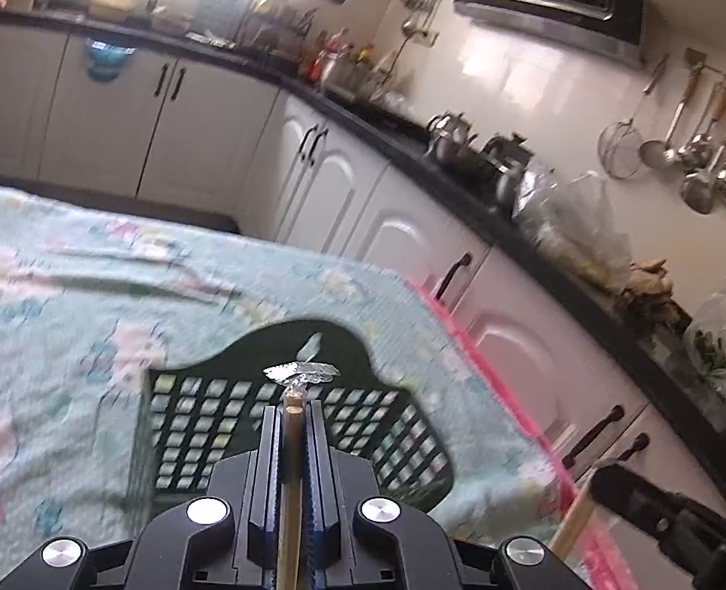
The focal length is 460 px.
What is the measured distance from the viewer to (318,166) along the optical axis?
1345 mm

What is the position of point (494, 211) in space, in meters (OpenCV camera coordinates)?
(0.233, -0.145, 0.785)

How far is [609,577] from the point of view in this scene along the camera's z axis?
40.2cm

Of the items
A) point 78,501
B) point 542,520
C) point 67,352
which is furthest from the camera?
point 542,520

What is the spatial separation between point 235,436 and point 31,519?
0.143m

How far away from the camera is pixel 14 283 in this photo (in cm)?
35.1

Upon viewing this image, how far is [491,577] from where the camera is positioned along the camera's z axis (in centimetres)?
6.6

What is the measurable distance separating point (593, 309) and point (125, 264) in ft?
2.003

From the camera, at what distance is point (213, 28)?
5.906ft

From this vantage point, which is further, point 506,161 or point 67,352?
point 506,161

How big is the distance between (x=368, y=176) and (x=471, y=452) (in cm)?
81.1

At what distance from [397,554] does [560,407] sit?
668 mm

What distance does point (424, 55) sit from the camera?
1867 mm

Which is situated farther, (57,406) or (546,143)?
(546,143)

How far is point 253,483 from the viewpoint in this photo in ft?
0.261

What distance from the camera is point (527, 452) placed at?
521mm

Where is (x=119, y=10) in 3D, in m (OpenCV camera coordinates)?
(-0.917, -1.172, 1.420)

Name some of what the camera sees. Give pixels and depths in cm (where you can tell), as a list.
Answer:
- chopstick (285, 586)
- green basket (210, 428): 25.0 cm
